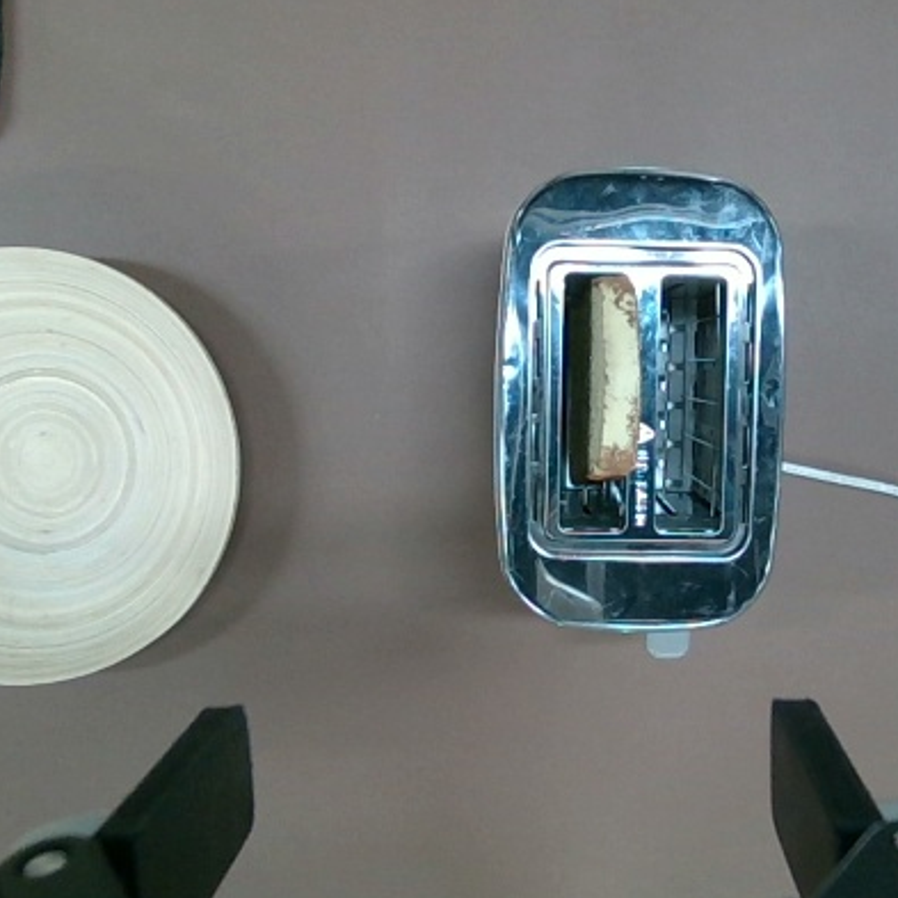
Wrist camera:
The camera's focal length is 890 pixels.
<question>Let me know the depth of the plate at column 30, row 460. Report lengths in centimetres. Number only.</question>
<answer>63.0</answer>
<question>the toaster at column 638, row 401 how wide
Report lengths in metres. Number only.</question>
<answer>0.155</answer>
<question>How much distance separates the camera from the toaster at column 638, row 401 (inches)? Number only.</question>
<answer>17.3</answer>
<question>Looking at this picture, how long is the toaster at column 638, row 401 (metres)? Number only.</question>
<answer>0.248</answer>
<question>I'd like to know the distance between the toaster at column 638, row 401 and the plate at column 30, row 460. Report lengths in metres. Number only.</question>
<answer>0.463</answer>
